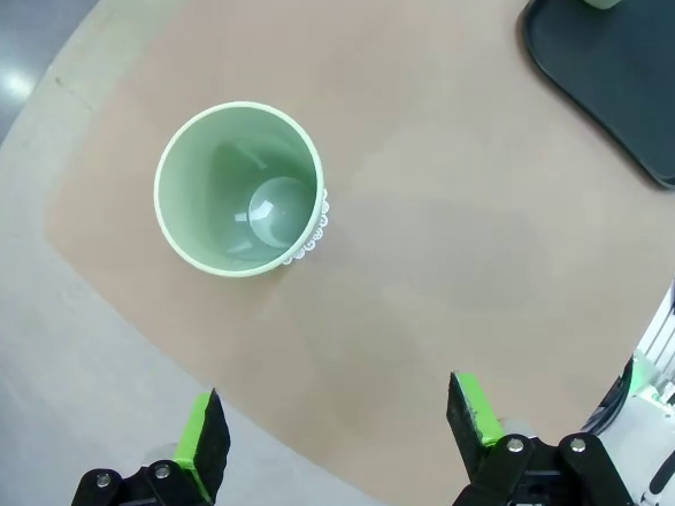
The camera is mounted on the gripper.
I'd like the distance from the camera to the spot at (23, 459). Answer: In this image, the depth of the spot at (23, 459) is roughly 127.2 cm.
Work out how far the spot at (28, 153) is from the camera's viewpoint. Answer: From the viewpoint of this photo, the spot at (28, 153) is 124.4 cm away.
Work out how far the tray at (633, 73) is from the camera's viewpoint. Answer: The z-distance from the camera to the tray at (633, 73) is 34.3 cm.
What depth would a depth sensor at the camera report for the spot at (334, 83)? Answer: The spot at (334, 83) appears at a camera distance of 35.6 cm.
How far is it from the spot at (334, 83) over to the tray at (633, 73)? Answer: The estimated distance from the tray at (633, 73) to the spot at (334, 83) is 32.9 cm.
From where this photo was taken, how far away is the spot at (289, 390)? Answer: From the look of it, the spot at (289, 390) is 36.2 cm from the camera.
